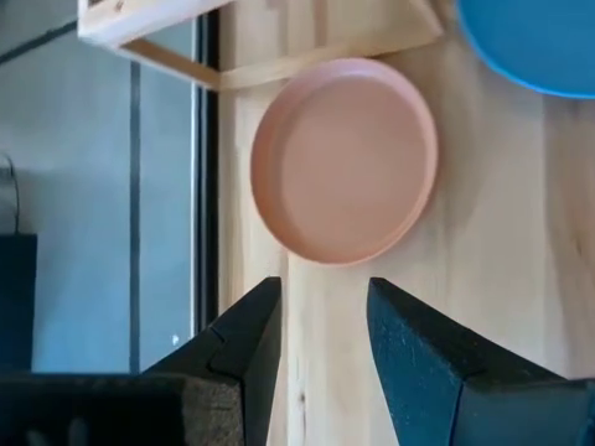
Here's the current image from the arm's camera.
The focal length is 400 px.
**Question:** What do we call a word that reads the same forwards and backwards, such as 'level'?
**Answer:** A word that reads the same in both directions is called a palindrome.

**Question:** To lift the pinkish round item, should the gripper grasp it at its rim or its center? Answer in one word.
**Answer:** Rim

**Question:** What's the z-distance of the surface at [583, 245] from the camera? Give it in m. Tell me briefly.
**Answer:** About 0.28 meters from the camera.

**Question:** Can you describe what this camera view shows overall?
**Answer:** Two dark gripper fingers reach over a light wooden surface holding a round peach plate, with part of a blue dish at the upper right. A wooden frame-like piece sits near the top, and a grey floor with dark lines is visible on the left.

**Question:** Compute the depth of the round peach plate seen at [343, 159] in camera coordinates. Give it in m. Tell me briefly.
**Answer:** That's 0.38 meters.

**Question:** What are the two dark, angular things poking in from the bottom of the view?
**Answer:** The gripper's fingers

